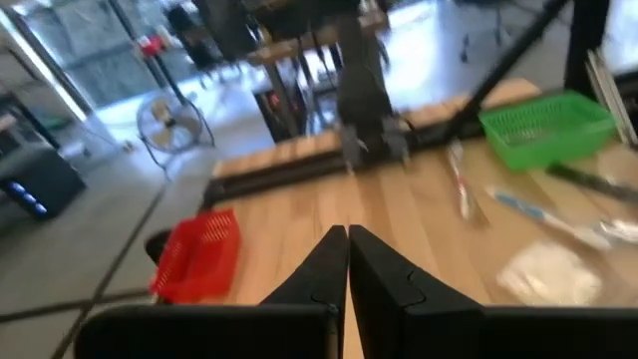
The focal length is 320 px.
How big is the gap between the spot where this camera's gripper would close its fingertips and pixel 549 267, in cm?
35.1

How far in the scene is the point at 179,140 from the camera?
3194mm

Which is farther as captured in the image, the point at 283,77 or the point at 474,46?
the point at 474,46

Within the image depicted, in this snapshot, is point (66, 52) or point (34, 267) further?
point (66, 52)

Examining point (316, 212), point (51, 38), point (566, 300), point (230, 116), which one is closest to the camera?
point (566, 300)

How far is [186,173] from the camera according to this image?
2.903m

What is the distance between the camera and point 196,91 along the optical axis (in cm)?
467.1

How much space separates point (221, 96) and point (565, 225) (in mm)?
4495

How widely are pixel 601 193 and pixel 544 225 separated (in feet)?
0.316

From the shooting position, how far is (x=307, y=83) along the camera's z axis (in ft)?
10.020

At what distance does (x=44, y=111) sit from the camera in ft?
13.576

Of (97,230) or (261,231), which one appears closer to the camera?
(261,231)

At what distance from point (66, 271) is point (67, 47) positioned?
11.391ft

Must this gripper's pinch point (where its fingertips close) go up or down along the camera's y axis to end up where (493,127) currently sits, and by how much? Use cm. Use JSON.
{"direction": "up", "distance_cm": 11.7}

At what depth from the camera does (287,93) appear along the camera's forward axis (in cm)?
210.0

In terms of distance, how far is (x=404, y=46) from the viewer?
3750mm

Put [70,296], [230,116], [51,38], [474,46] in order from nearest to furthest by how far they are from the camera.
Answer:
1. [70,296]
2. [474,46]
3. [230,116]
4. [51,38]

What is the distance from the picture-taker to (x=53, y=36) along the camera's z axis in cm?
412.5

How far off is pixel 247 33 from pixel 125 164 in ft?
13.030

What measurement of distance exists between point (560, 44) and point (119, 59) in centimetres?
502.2

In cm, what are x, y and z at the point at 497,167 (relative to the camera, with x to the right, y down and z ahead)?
(29.3, -2.6, 53.2)

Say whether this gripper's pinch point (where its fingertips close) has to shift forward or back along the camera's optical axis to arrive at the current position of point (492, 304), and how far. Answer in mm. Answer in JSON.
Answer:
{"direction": "forward", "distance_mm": 252}

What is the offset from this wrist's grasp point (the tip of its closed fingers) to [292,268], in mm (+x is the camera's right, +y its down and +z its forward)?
(-54, 113, 385)

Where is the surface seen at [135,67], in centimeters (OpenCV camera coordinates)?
(-252.1, -156.3, 434.0)

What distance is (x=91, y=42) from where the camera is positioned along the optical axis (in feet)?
13.664

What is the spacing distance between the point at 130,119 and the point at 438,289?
5091mm

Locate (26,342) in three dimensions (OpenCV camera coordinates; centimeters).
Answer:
(-165.2, 89.6, 179.7)
